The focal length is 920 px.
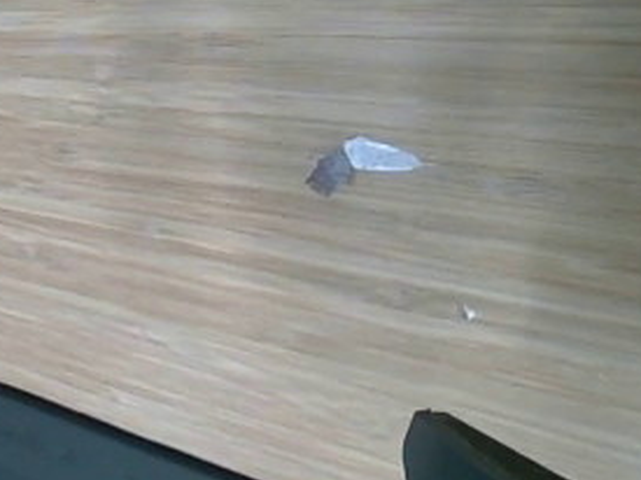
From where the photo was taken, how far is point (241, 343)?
225 millimetres

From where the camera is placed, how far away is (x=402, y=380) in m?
0.204

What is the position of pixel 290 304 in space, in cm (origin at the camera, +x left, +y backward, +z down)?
(0.7, -21.2, 1.5)

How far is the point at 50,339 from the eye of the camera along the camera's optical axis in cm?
26.7

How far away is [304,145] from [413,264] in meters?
0.033

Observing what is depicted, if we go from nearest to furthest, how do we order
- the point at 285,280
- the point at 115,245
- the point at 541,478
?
the point at 541,478, the point at 285,280, the point at 115,245

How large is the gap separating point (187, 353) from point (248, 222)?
0.153ft

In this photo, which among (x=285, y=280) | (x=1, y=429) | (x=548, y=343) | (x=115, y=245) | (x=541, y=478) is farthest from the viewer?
(x=1, y=429)

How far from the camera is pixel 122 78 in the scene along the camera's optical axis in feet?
0.699

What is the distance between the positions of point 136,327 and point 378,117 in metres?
0.097

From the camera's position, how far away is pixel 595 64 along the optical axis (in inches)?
6.29

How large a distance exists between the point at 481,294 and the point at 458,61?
0.149 ft

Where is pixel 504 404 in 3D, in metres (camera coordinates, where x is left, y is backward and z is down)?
(-0.037, -0.193, 0.034)

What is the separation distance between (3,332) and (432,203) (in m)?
0.158

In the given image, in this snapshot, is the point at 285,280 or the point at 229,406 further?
the point at 229,406

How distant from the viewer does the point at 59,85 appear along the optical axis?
0.737 feet

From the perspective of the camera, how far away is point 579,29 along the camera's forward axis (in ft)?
0.521

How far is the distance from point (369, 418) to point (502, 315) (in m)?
0.044

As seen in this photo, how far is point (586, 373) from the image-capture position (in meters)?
0.181

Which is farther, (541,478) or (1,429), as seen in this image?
(1,429)

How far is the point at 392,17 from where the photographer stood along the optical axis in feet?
0.571

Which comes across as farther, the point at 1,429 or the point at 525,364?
the point at 1,429

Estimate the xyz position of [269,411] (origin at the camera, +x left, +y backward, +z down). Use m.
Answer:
(0.013, -0.228, 0.043)
